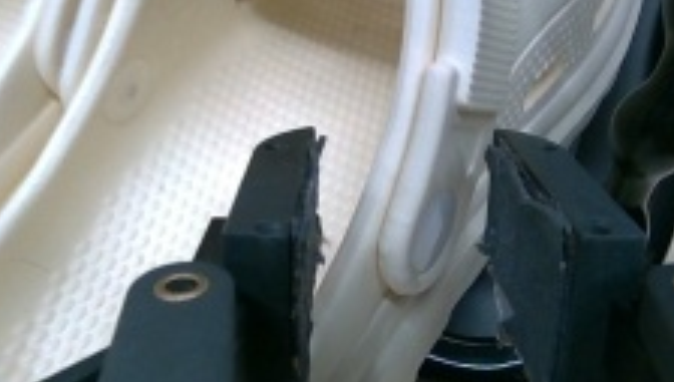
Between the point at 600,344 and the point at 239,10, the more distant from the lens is the point at 239,10.
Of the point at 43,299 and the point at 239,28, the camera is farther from the point at 239,28.
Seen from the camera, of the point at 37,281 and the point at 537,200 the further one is the point at 37,281.
